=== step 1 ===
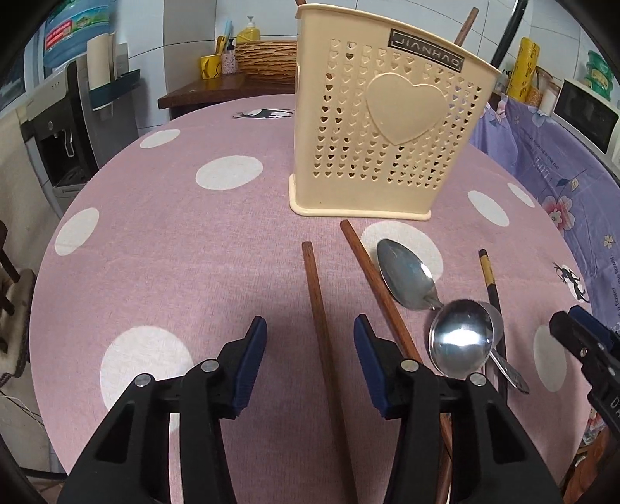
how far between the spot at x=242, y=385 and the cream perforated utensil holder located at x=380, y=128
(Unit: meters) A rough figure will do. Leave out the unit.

0.16

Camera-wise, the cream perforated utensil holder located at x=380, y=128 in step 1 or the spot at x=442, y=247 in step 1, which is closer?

cream perforated utensil holder located at x=380, y=128 in step 1

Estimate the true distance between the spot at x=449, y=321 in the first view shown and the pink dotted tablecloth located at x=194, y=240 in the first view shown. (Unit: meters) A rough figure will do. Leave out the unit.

0.18

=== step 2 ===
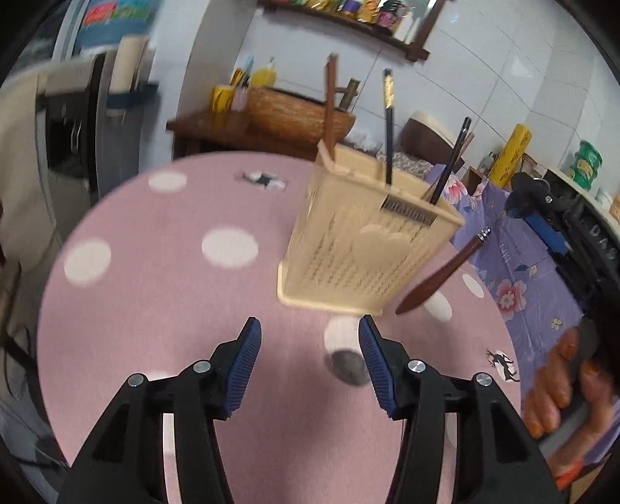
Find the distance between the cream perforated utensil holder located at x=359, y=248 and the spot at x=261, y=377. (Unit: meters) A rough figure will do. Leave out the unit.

0.14

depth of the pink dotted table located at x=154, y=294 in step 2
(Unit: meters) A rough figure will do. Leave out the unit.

0.20

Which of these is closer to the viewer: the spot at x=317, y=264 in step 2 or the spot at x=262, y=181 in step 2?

spot at x=317, y=264 in step 2

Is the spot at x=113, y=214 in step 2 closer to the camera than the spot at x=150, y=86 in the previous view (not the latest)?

yes

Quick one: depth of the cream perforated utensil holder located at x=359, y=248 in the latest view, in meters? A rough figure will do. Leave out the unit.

0.20

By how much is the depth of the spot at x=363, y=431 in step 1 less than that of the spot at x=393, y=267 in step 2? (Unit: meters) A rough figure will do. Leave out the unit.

0.12

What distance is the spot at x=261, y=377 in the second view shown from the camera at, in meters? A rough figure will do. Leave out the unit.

0.18

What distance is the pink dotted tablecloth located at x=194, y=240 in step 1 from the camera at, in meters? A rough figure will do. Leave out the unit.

0.16

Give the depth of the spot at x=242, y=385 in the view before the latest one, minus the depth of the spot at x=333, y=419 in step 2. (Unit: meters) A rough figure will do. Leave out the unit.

-0.10

